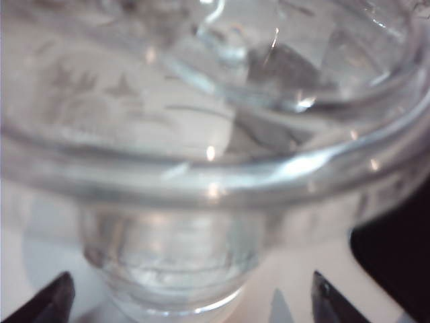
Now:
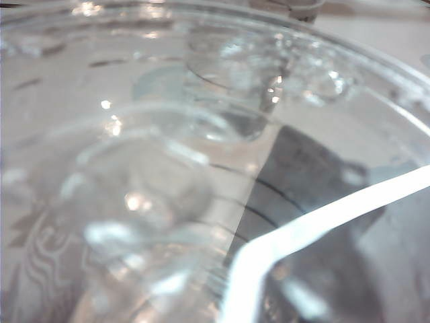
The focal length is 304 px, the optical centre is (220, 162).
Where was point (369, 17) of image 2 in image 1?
out of view
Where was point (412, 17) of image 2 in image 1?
out of view
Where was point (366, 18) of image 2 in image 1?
out of view
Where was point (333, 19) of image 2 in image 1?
out of view
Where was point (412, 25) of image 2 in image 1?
out of view
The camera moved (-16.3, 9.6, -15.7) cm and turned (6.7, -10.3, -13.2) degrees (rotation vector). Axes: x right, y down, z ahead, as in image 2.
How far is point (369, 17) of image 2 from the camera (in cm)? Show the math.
In image 1: out of view, so can't triangulate
Depth by eye ≈ 59.4 cm
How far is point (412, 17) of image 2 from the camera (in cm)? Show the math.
In image 1: out of view, so can't triangulate
Depth by eye ≈ 68.0 cm
